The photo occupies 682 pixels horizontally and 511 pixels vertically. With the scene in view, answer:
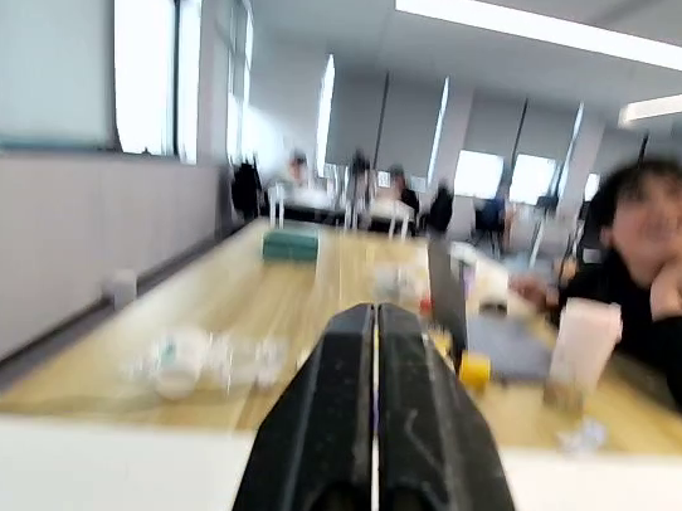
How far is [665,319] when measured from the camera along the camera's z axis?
672 mm

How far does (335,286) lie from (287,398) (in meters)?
0.897

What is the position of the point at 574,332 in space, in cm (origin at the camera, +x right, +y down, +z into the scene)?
(35.9, 11.9, 56.0)

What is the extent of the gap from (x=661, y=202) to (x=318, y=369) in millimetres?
929

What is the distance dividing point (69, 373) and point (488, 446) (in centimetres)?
61.7

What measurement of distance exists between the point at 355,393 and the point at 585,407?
66.9 centimetres

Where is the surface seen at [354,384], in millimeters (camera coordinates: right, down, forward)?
(2, 22, 64)

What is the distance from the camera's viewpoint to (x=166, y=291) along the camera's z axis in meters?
0.801

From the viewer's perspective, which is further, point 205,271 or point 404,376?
point 205,271

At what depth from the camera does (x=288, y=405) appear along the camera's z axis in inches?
2.43

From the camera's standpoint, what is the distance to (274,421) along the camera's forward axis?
2.36 inches

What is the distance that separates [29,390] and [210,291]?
1.226 ft

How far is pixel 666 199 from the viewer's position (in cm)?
72.5

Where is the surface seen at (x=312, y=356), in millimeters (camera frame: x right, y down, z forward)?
(-5, 19, 70)

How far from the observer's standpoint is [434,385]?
0.063 metres

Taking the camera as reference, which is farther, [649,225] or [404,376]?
[649,225]

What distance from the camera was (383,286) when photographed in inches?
39.39

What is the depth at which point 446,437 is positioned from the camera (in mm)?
55

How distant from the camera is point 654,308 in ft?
2.328

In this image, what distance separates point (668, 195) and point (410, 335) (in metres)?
0.919
